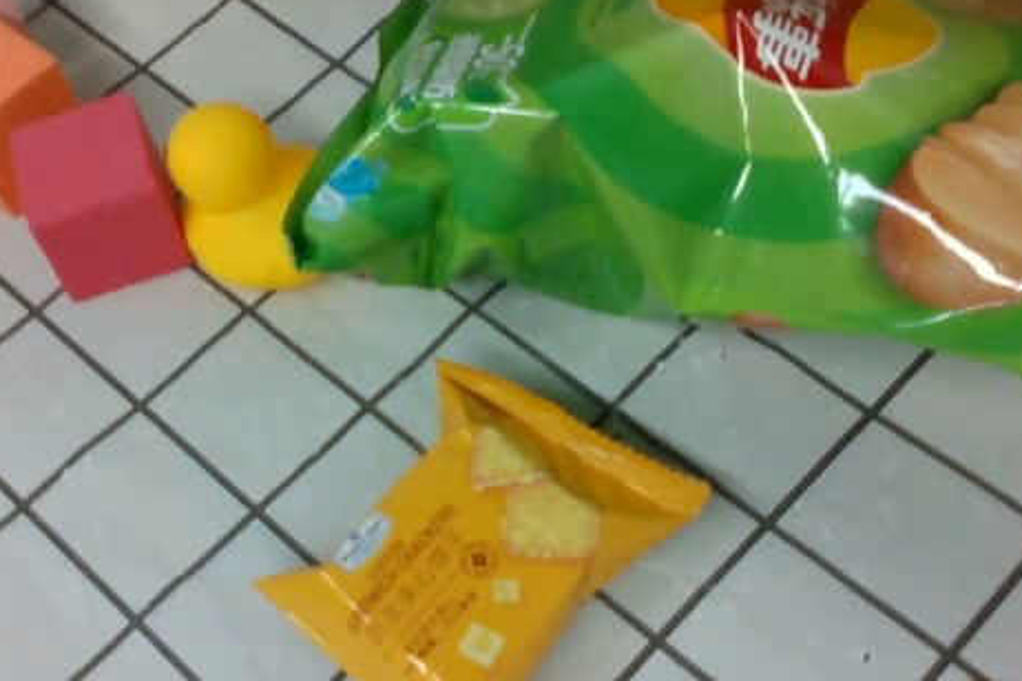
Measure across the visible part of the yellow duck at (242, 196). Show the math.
True size ≈ 4.6 cm
Opposite edges: (242, 107), (242, 286)
Apparent size = 286 - 107 = 179 px
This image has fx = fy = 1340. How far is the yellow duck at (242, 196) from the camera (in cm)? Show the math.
Distance from the camera = focal length × true size / apparent size = 1340 × 4.6 / 179 = 34.4 cm
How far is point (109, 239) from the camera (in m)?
0.355
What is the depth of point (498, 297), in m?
0.352
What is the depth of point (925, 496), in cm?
30.9
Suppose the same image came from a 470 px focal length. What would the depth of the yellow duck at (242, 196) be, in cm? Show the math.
Distance from the camera = focal length × true size / apparent size = 470 × 4.6 / 179 = 12.1 cm
